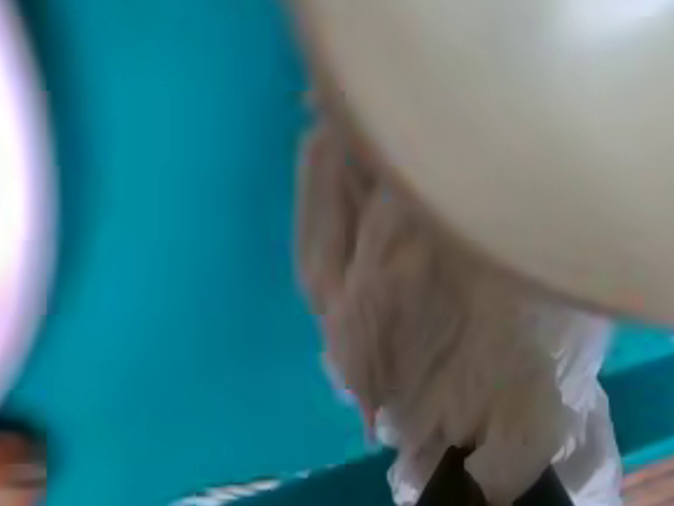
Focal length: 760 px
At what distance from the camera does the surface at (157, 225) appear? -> It's roughly 6.3 inches from the lens.
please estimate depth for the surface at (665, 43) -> Looks like 4.7 inches.
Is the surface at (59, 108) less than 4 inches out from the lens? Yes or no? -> No.
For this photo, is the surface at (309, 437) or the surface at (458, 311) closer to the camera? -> The closer one is the surface at (458, 311).
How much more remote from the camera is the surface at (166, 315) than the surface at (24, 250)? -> Close to 1.1 inches.
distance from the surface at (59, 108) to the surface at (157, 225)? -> ~1.1 inches
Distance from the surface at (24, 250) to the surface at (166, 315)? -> My estimate is 1.4 inches.
